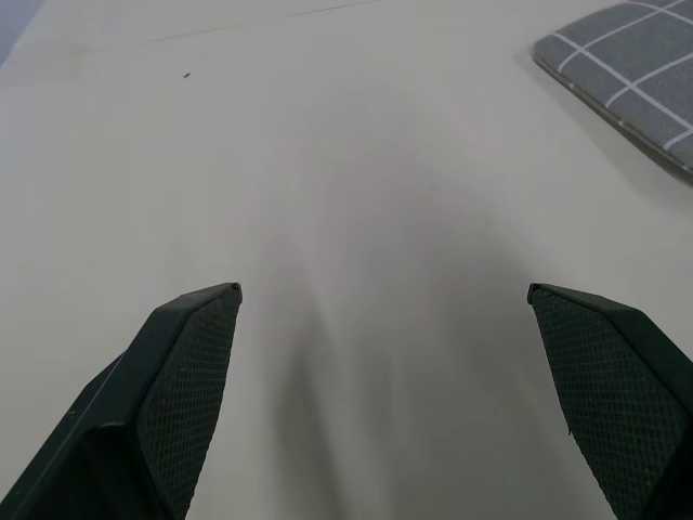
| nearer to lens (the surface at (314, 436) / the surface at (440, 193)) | The surface at (314, 436) |
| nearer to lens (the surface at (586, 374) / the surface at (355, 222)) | The surface at (586, 374) |
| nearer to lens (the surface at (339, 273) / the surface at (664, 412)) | The surface at (664, 412) |
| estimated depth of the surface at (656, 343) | 0.067 meters |
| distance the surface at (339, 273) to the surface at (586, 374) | 0.090 meters |
